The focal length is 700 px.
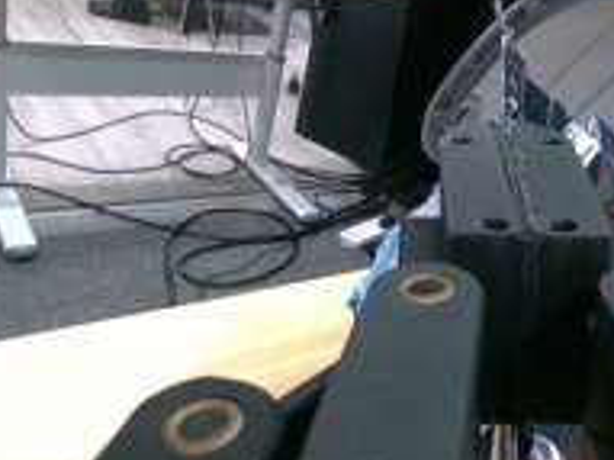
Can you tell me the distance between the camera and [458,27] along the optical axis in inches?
73.14

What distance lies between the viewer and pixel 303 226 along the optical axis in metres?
2.111

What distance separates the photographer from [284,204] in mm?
2180

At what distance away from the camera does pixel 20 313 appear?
1.625 meters

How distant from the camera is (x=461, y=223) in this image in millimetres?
87

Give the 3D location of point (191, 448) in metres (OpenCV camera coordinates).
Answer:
(-0.009, 0.018, 0.061)

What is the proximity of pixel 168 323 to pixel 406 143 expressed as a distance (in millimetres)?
1505

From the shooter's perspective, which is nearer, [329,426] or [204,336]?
[329,426]

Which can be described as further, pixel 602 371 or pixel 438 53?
pixel 438 53

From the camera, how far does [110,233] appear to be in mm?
1935

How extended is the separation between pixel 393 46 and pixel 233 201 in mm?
667

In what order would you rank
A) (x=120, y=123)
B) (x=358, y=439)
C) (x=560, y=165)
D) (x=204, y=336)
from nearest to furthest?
(x=358, y=439), (x=560, y=165), (x=204, y=336), (x=120, y=123)

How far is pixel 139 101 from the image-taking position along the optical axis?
2692mm

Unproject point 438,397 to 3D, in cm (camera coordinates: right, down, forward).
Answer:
(1.2, 1.5, 6.1)

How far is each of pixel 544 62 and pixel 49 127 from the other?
227.5cm

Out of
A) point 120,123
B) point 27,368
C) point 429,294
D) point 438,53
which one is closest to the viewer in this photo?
point 429,294

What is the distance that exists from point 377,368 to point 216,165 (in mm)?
2319

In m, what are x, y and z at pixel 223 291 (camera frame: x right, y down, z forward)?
(-0.192, 0.147, 1.801)

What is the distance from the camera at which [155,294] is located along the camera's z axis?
1745 mm

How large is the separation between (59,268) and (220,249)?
0.383 m

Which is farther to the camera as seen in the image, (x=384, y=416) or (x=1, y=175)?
(x=1, y=175)

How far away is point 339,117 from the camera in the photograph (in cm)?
225.5
